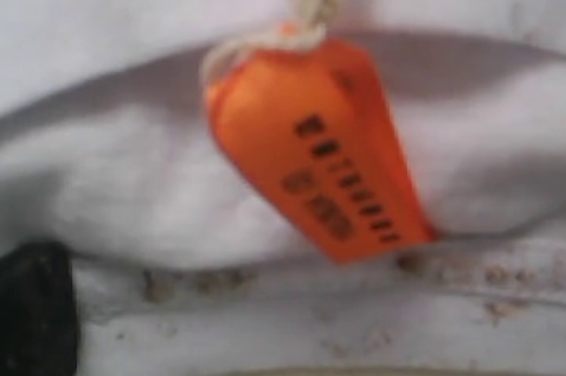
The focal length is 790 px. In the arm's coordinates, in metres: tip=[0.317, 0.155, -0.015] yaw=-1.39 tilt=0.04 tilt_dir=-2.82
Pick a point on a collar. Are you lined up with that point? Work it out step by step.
Collar: pixel (398, 311)
Spot straight below the gripper: (389, 288)
Error right in the picture ≈ 0.001 m
Error up in the picture ≈ -0.006 m
Picture right, in the arm's axes = (cos(yaw), sin(yaw)) = (cos(-1.39), sin(-1.39)) = (0.180, -0.984)
Picture up, in the arm's axes = (-sin(yaw), cos(yaw)) = (0.984, 0.180)
Move = error right × picture right + error up × picture up = 0.001 × (0.180, -0.984) + (-0.006) × (0.984, 0.180) = (-0.006, -0.002) m
New position = tip + move = (0.317, 0.155) + (-0.006, -0.002) = (0.311, 0.153) m
Length of the move = √((-0.006)² + (-0.002)²) = 0.006 m
Lined up (within 0.02 m)? 0.006 < 0.02, so yes
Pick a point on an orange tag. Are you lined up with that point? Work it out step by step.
Orange tag: pixel (310, 143)
Spot straight below the gripper: (389, 288)
Error right in the picture ≈ -0.010 m
Error up in the picture ≈ 0.034 m
Picture right, in the arm's axes = (cos(yaw), sin(yaw)) = (cos(-1.39), sin(-1.39)) = (0.180, -0.984)
Picture up, in the arm's axes = (-sin(yaw), cos(yaw)) = (0.984, 0.180)
Move = error right × picture right + error up × picture up = -0.010 × (0.180, -0.984) + 0.034 × (0.984, 0.180) = (0.032, 0.016) m
New position = tip + move = (0.317, 0.155) + (0.032, 0.016) = (0.349, 0.171) m
Length of the move = √(0.032² + 0.016²) = 0.036 m
Lined up (within 0.02 m)? 0.036 ≥ 0.02, so no
